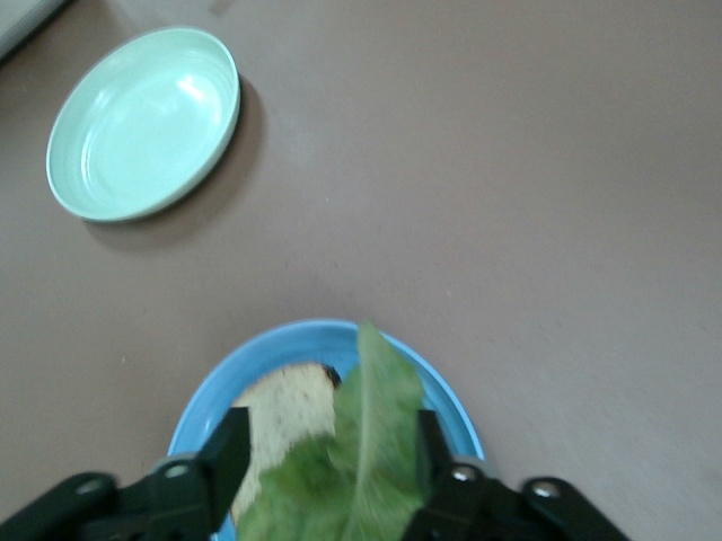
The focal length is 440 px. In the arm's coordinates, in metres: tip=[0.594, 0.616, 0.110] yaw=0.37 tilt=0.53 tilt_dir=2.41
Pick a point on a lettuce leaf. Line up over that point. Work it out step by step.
Lettuce leaf: pixel (342, 487)
Where the gripper would land: (376, 431)
Gap right in the image ≈ -0.022 m
Gap up in the image ≈ -0.028 m
Image right, in the arm's axes = (cos(yaw), sin(yaw)) = (cos(0.37), sin(0.37)) = (0.932, 0.362)
Image up, in the arm's axes = (-sin(yaw), cos(yaw)) = (-0.362, 0.932)
Move = gap right * image right + gap up * image up = -0.022 * (0.932, 0.362) + (-0.028) * (-0.362, 0.932) = (-0.010, -0.034) m
New position = tip + move = (0.594, 0.616) + (-0.010, -0.034) = (0.584, 0.582) m
Length of the move = sqrt((-0.010)^2 + (-0.034)^2) = 0.035 m
Lined up before moving (within 0.02 m)? 0.035 >= 0.02, so no
